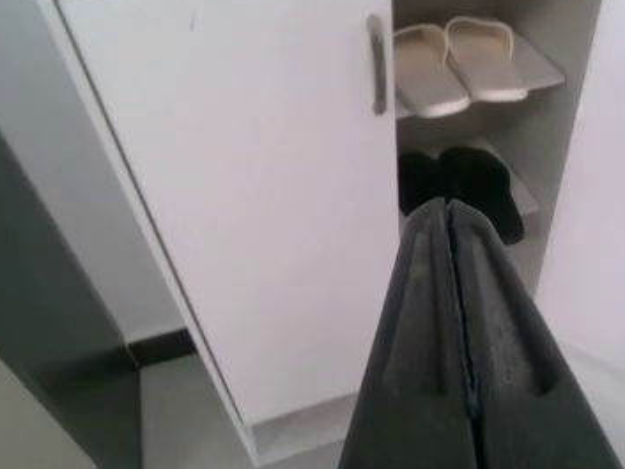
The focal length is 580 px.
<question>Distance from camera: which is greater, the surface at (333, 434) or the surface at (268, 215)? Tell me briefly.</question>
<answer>The surface at (333, 434) is farther.</answer>
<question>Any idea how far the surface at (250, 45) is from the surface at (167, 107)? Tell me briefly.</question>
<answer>Approximately 89 mm.</answer>
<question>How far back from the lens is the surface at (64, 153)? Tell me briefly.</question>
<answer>873 mm.</answer>
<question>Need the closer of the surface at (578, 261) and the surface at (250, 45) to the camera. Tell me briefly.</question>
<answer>Should be the surface at (250, 45).</answer>
